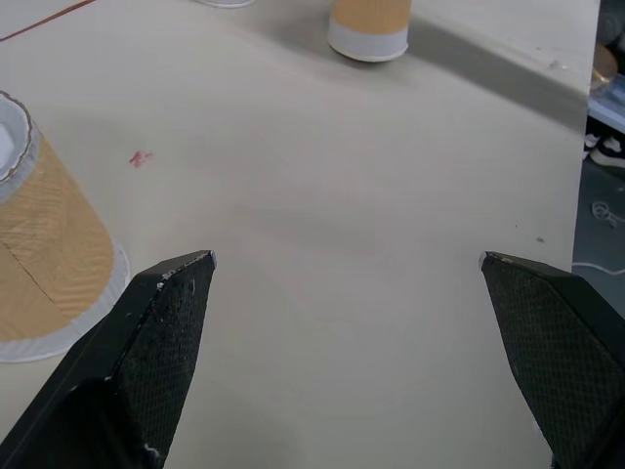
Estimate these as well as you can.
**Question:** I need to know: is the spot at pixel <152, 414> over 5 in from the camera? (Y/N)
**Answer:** N

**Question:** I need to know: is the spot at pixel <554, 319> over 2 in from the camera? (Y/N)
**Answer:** Y

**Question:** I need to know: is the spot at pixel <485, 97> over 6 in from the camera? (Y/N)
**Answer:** Y

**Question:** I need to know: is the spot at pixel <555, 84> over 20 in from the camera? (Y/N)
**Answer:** N

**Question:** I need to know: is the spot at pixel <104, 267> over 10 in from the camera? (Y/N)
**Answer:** N

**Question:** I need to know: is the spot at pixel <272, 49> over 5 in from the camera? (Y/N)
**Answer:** Y

